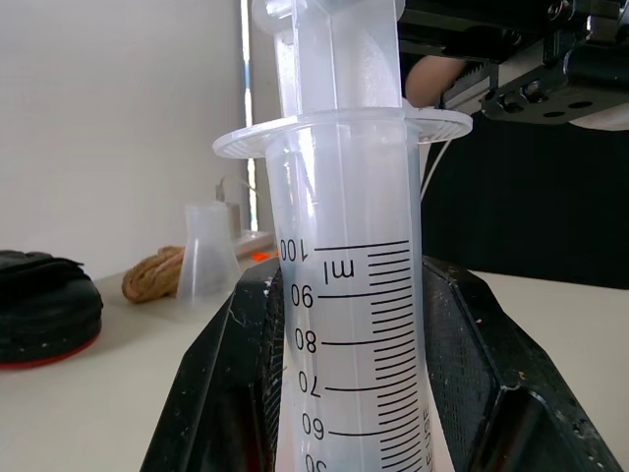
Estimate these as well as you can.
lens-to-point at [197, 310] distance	44.9 cm
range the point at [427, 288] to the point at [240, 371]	5.0 cm
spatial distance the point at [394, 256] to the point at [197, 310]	40.2 cm
